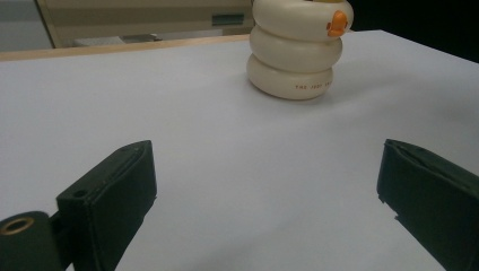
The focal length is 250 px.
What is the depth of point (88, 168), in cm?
17.4
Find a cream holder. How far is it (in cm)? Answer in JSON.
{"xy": [298, 31], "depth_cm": 22.8}
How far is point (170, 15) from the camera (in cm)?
131.1
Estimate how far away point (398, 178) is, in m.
0.082
